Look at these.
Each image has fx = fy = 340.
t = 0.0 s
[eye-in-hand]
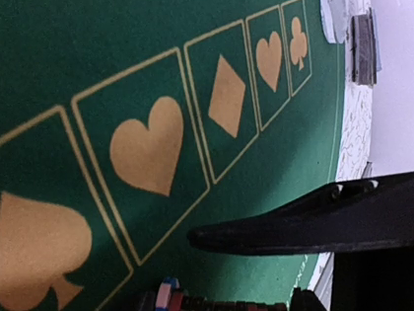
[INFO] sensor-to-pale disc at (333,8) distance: 9.6 inches
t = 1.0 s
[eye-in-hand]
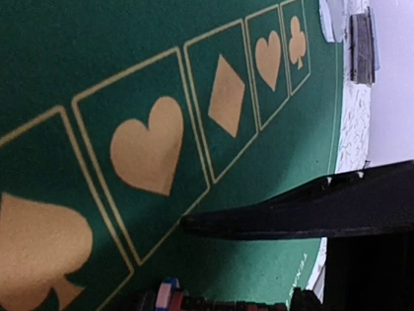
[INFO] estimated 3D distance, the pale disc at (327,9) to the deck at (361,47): 5.8 inches
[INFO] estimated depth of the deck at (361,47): 14.0 inches
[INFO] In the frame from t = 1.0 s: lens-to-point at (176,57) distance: 4.0 inches
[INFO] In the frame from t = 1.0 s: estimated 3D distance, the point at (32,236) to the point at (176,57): 2.6 inches
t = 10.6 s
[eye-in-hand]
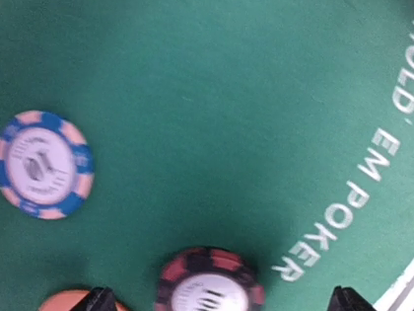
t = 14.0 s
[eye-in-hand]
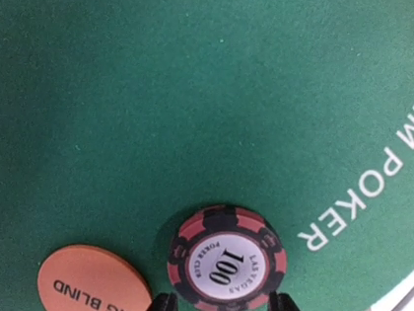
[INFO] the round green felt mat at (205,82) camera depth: 4.1 inches
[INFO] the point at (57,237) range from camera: 4.7 inches
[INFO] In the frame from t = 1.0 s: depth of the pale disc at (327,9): 9.3 inches
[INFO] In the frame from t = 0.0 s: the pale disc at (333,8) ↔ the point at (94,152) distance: 9.4 inches
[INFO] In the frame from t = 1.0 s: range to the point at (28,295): 2.7 inches
